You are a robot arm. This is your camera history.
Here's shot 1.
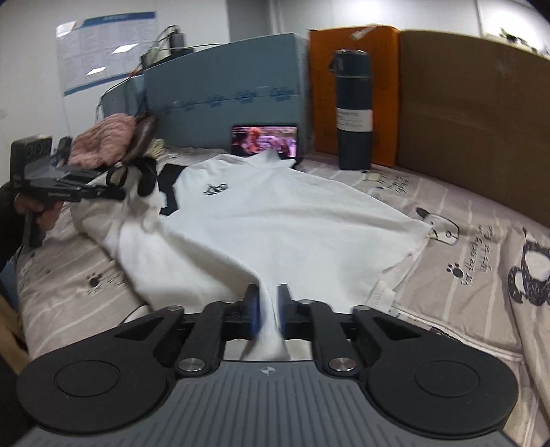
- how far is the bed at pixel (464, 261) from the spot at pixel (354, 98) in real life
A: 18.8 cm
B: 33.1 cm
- B
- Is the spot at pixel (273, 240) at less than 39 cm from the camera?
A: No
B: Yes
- B
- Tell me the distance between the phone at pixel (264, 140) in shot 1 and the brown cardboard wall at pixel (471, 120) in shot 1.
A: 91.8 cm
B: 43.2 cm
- B
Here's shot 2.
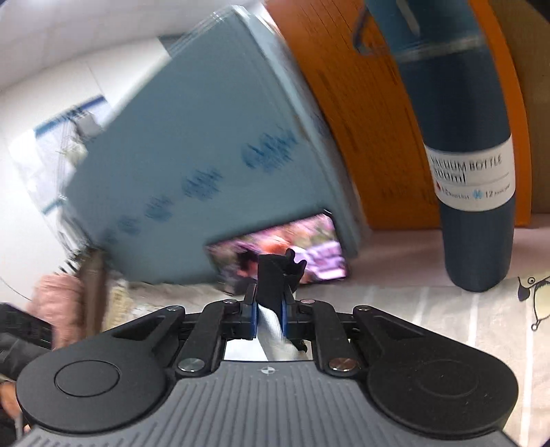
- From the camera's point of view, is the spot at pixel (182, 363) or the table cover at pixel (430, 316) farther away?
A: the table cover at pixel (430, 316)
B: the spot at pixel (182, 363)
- A
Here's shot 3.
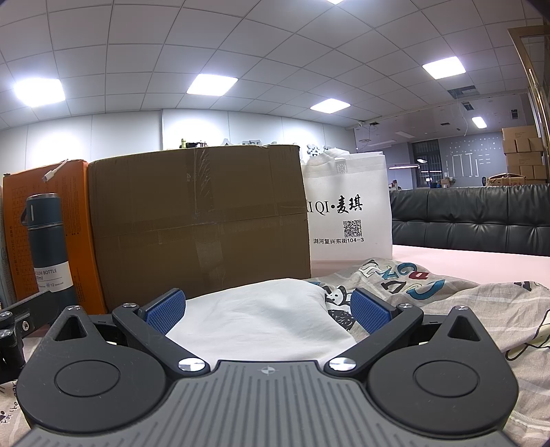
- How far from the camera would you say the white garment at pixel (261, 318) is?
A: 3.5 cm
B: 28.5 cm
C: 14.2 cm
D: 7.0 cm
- B
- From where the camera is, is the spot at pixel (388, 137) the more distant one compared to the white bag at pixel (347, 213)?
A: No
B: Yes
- B
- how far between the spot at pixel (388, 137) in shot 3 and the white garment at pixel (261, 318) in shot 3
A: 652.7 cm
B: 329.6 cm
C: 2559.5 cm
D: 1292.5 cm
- A
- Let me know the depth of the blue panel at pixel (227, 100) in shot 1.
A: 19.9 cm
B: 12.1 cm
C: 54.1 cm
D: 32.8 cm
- C
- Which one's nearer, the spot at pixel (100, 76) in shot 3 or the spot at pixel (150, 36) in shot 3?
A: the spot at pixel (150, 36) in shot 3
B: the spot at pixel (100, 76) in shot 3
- A
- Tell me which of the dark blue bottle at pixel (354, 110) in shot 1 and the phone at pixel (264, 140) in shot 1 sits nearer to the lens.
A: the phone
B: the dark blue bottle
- B
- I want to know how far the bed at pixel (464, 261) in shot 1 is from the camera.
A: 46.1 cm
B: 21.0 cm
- B
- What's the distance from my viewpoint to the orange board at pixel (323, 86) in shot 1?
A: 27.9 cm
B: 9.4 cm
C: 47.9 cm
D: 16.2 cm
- C
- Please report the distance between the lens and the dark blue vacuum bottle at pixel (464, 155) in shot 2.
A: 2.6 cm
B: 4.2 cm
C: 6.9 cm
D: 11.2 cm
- D
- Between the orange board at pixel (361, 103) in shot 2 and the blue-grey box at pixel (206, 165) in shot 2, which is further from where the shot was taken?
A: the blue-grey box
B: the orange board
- A
